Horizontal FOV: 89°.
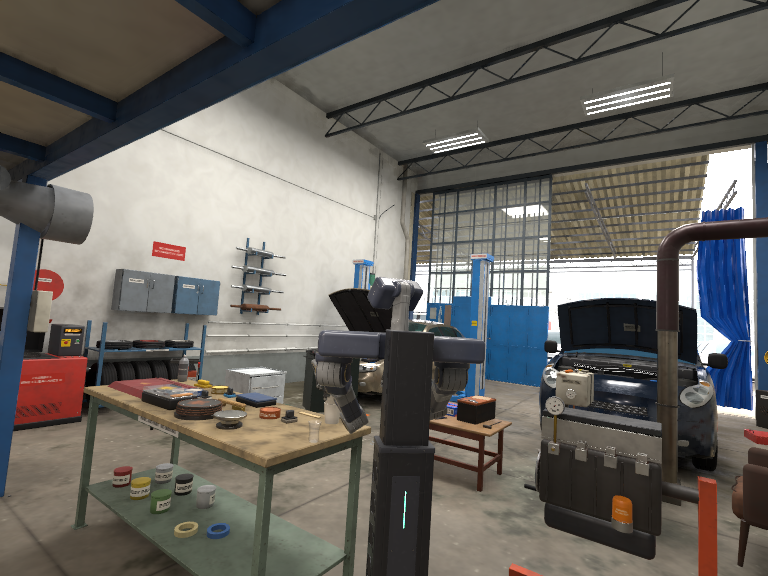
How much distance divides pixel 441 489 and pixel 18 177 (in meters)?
4.17

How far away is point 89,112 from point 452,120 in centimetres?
814.3

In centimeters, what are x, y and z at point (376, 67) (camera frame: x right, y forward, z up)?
(-13.7, 722.4, 404.2)

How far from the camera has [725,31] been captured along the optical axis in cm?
586.7

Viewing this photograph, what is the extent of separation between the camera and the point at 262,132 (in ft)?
24.73

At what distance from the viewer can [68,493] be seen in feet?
9.38

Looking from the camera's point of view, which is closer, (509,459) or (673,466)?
(673,466)

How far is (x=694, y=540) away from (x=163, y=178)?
24.016 feet

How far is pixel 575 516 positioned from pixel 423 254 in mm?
15899

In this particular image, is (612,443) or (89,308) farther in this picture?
(89,308)

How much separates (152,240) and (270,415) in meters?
5.04

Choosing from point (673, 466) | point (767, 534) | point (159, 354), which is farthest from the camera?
point (159, 354)

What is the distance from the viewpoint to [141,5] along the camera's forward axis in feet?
4.46

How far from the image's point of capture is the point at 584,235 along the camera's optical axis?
42.071 feet

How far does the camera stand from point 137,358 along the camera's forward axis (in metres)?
5.75

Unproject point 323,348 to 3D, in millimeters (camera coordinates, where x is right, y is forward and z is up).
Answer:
(-182, 1188, -182)

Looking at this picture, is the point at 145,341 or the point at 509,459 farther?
the point at 145,341

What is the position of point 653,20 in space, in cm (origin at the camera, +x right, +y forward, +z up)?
(393.2, 575.0, 390.3)

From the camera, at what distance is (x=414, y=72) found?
7298mm

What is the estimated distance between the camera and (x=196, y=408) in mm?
1934

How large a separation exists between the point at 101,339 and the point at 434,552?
4643mm

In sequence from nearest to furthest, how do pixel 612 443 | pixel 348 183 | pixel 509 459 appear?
pixel 612 443
pixel 509 459
pixel 348 183

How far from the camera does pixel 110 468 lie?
333.6 cm
